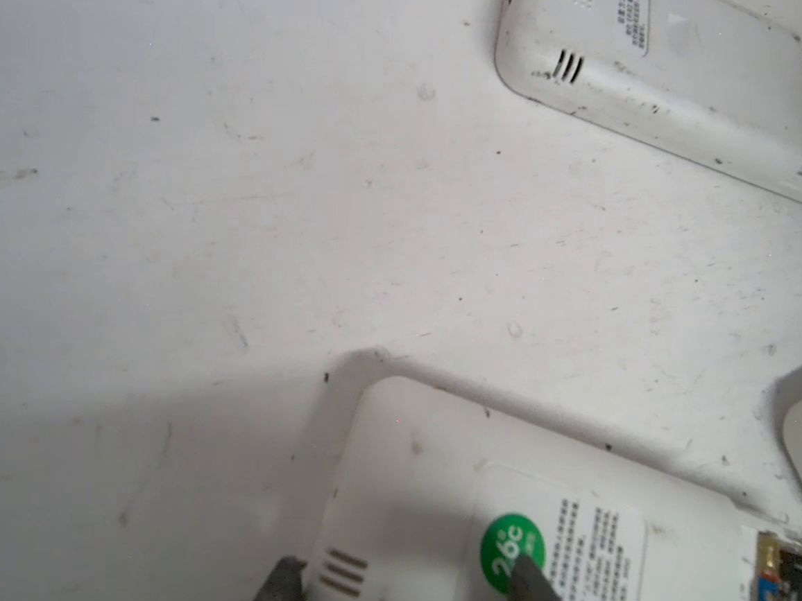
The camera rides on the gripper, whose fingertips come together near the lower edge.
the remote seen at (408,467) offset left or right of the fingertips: right: 0.2 centimeters
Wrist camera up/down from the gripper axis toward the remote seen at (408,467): up
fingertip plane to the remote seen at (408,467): 1.2 centimeters
